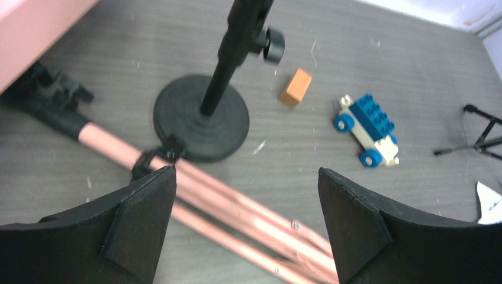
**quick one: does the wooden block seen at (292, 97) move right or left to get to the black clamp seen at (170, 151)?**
left

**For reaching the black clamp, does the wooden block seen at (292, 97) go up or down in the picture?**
down

